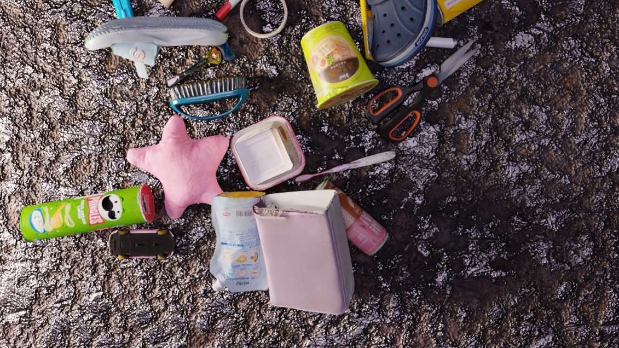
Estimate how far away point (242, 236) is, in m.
0.885
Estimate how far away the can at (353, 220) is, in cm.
89.0
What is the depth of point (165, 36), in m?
0.846
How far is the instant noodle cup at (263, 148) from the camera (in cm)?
86.3
